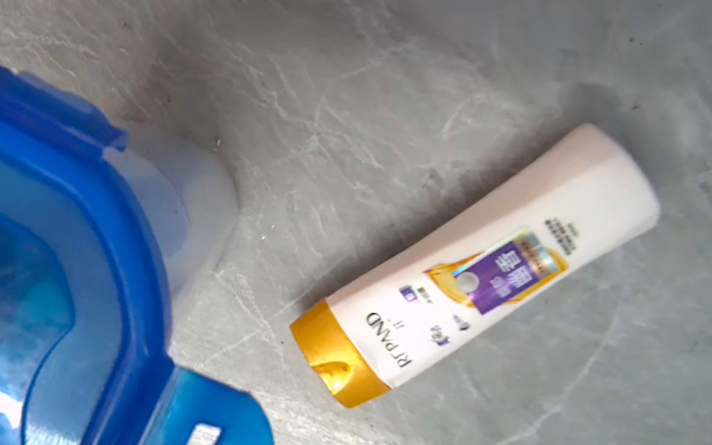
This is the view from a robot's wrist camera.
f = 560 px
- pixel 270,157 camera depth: 230 mm.
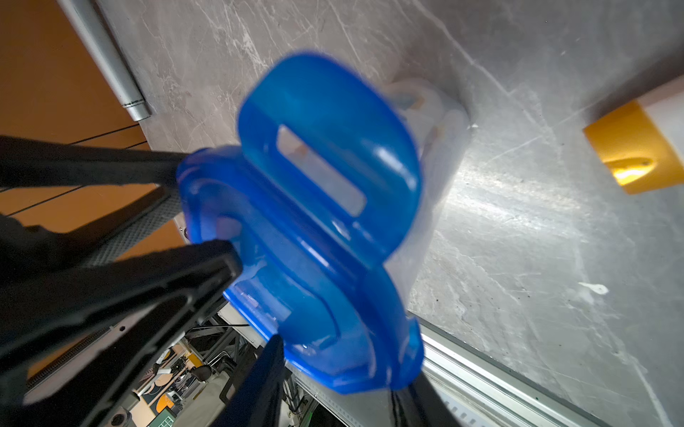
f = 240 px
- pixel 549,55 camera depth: 118 mm.
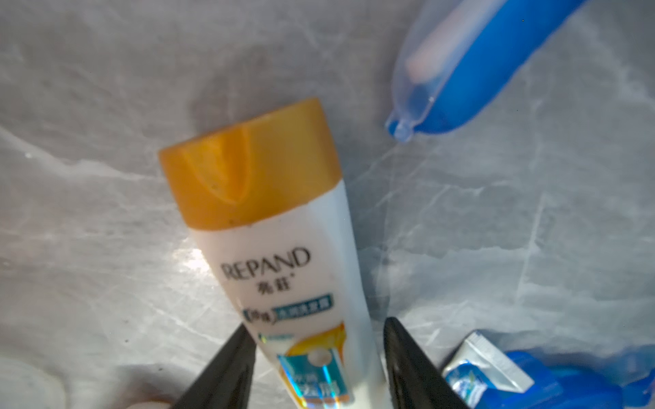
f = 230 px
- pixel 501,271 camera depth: 97 mm.
